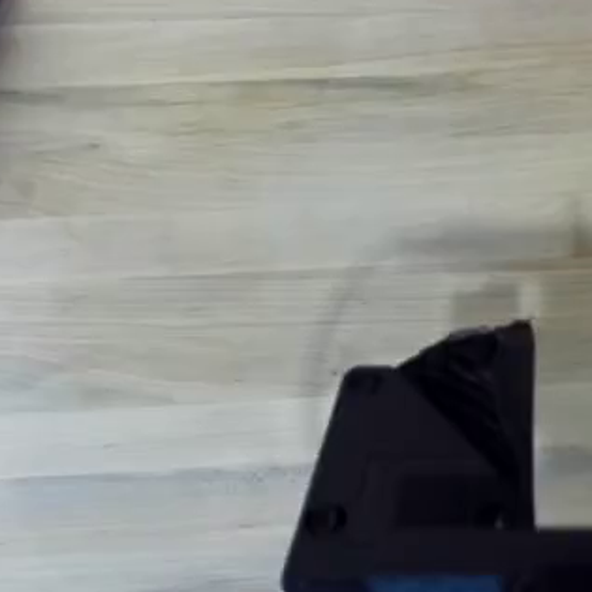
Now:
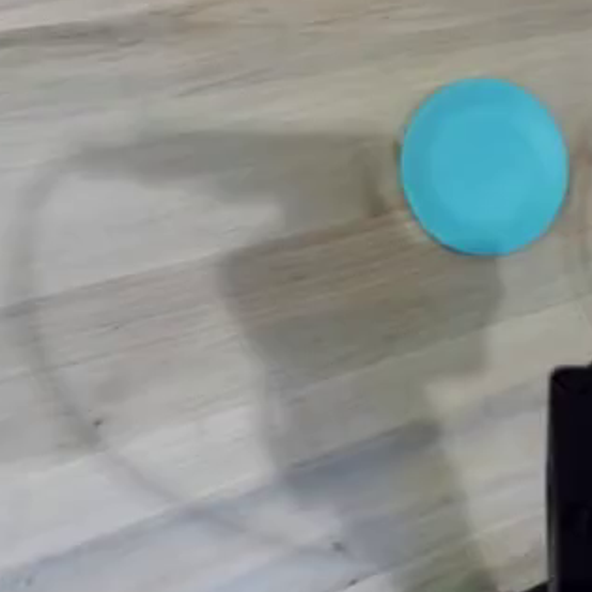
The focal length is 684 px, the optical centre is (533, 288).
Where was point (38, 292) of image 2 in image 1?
[320, 265]
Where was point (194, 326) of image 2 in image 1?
[417, 316]
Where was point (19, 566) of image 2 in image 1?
[255, 468]
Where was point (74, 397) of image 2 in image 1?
[322, 349]
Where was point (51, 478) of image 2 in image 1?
[292, 407]
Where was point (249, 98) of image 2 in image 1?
[499, 146]
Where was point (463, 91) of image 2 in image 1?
out of view
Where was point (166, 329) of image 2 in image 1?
[397, 314]
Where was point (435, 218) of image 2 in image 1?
out of view
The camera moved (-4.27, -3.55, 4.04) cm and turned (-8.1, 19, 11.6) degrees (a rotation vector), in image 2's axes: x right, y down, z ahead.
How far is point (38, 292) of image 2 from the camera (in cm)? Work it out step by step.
Same point in image 1: (320, 265)
Lens distortion: small
With the camera's turn undone = (320, 265) rotated by (8.1, -19, -11.6) degrees = (16, 232)
Shift in y = 232 - 292 = -60 px
Pixels from centre = 232 - 288 = -56 px
Depth = (focal length × move down - pixels from centre × move ahead) / shift = (684 × (-3.55) - (-56) × 4.04) / (-60) = (-2428.2 - (-226.24)) / (-60) = -2201.96 / (-60) = 36.7 cm
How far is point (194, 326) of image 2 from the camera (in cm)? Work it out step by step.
Same point in image 1: (417, 316)
Lens distortion: small
With the camera's turn undone = (417, 316) rotated by (8.1, -19, -11.6) degrees = (160, 267)
Shift in y = 267 - 326 = -59 px
Pixels from centre = 267 - 288 = -21 px
Depth = (focal length × move down - pixels from centre × move ahead) / shift = (684 × (-3.55) - (-21) × 4.04) / (-59) = (-2428.2 - (-84.84)) / (-59) = -2343.36 / (-59) = 39.7 cm
